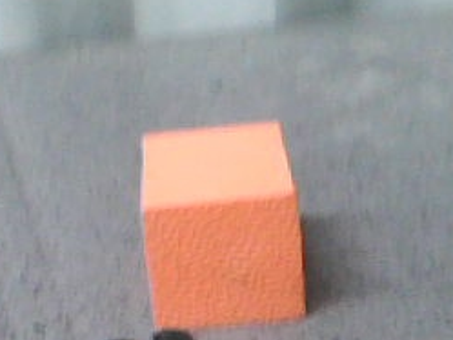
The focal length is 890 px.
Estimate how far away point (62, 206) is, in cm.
46.3
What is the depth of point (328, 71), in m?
0.579
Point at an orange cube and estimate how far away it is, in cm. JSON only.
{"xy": [219, 199], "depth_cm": 33.1}
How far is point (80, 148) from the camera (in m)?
0.523
